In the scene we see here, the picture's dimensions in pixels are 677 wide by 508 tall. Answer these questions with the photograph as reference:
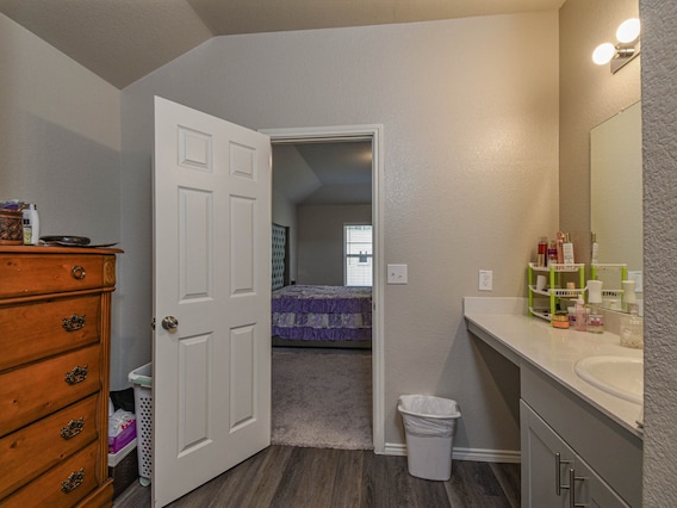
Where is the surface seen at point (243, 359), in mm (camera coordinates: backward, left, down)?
(-1882, 568, 629)

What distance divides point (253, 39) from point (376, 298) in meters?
1.85

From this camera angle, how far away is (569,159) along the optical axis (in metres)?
1.83

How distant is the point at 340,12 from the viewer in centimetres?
188

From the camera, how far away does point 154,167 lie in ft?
4.97

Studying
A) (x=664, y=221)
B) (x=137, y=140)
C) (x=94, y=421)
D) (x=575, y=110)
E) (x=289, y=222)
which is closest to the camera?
(x=664, y=221)

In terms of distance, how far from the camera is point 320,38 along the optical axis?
2.02 meters

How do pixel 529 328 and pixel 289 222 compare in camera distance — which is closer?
pixel 529 328

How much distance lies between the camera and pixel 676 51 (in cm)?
47

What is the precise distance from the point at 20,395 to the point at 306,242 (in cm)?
638

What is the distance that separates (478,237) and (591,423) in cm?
127

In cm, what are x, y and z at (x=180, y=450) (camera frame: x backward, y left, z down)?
(-160, 81, 100)

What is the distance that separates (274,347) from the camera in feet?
14.3

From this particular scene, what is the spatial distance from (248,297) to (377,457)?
1.25 metres

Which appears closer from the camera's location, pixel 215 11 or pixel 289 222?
pixel 215 11

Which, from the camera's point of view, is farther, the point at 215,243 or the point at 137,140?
the point at 137,140

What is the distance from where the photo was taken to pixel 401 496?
1626 mm

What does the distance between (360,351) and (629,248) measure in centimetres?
316

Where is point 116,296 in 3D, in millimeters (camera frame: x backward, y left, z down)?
(-2140, 1524, 289)

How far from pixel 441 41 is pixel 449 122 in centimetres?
50

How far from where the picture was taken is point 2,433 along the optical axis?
107 cm

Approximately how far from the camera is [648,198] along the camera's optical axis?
20.9 inches

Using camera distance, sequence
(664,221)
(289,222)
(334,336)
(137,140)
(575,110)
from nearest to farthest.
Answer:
(664,221) → (575,110) → (137,140) → (334,336) → (289,222)
